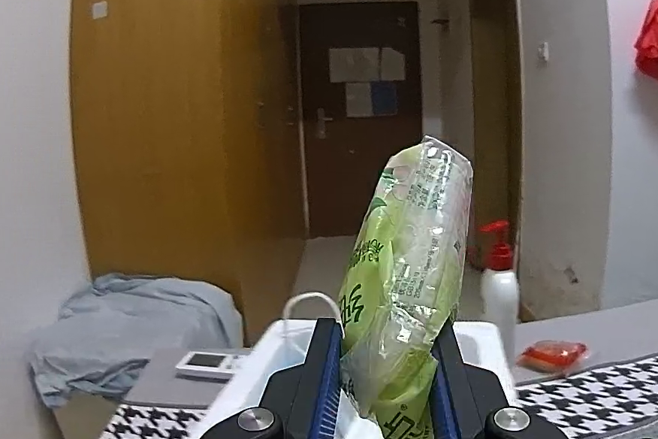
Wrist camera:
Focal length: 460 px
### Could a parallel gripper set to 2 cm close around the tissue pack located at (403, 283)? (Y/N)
N.

